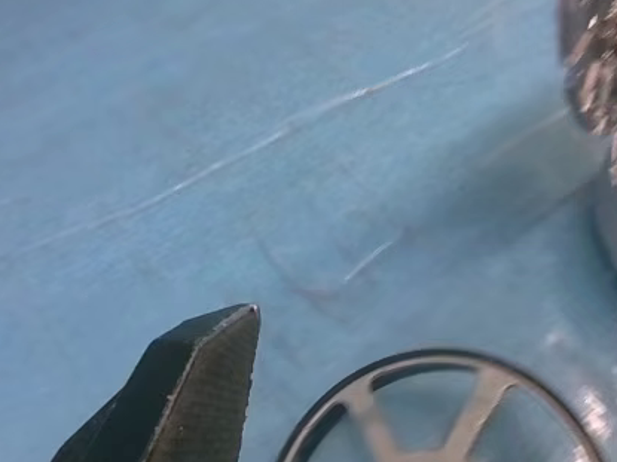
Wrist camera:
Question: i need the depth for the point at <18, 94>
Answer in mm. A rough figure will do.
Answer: about 279 mm

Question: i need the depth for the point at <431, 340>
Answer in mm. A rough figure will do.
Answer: about 177 mm

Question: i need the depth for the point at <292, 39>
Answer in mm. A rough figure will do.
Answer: about 282 mm

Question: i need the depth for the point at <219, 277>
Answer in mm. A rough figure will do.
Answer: about 204 mm

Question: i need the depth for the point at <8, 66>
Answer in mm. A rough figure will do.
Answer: about 292 mm

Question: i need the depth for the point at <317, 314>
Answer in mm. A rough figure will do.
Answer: about 189 mm

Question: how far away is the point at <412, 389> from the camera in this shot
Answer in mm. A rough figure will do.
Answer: about 168 mm

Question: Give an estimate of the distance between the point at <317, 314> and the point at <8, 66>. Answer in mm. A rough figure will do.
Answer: about 205 mm

